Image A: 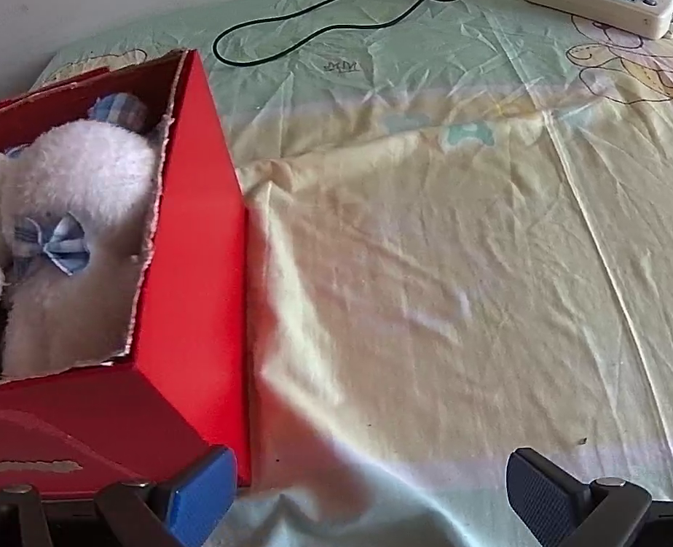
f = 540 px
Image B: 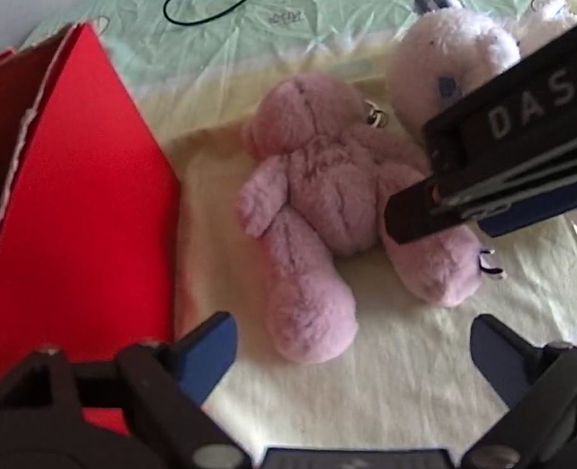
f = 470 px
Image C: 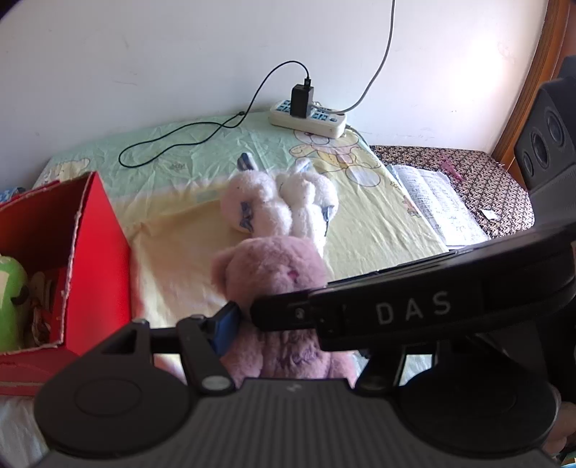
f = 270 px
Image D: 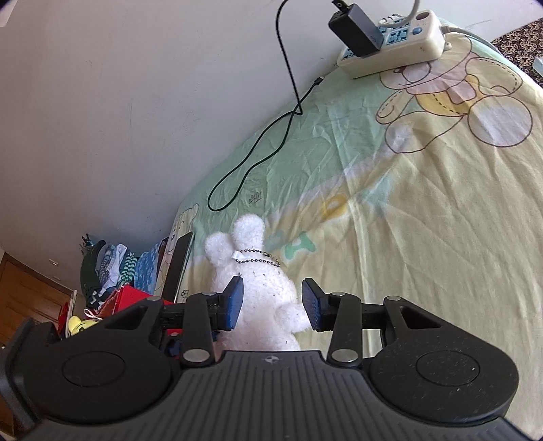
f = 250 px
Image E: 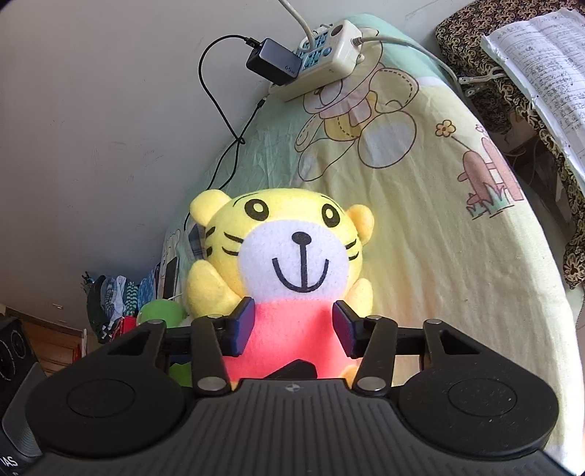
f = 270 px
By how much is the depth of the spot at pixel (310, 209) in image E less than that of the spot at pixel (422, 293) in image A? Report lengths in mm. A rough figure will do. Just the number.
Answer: 141
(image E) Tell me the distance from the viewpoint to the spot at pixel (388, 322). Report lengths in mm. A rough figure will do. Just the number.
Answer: 91
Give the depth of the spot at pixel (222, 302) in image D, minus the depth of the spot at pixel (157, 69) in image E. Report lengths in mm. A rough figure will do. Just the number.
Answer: -286
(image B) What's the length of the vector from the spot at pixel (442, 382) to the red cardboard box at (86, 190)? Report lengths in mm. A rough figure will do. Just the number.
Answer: 175
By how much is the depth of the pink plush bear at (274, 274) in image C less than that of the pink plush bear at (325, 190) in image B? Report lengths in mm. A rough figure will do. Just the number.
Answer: 83
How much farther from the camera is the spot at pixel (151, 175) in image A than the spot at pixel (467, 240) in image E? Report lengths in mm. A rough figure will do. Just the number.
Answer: 49
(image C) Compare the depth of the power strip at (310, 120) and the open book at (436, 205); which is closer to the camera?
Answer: power strip
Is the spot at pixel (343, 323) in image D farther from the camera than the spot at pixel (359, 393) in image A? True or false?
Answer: false
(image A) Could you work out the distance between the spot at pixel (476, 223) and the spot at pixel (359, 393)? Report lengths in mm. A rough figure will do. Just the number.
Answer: 135
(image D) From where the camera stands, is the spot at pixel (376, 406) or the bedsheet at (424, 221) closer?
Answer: spot at pixel (376, 406)
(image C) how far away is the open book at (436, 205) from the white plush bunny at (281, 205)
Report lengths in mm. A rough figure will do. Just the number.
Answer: 504
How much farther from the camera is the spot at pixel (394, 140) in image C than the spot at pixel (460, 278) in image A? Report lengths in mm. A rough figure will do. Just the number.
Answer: 508
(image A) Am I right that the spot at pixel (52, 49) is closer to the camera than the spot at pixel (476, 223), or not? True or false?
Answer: false
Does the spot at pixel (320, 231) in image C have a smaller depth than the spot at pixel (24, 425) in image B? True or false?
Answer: false
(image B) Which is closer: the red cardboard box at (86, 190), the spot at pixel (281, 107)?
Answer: red cardboard box at (86, 190)
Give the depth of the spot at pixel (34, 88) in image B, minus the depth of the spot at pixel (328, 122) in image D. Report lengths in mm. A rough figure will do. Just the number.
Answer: -110
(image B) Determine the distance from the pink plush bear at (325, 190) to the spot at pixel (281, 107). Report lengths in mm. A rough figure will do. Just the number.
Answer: 53
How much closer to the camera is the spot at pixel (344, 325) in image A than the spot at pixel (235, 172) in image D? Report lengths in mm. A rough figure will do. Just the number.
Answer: 189
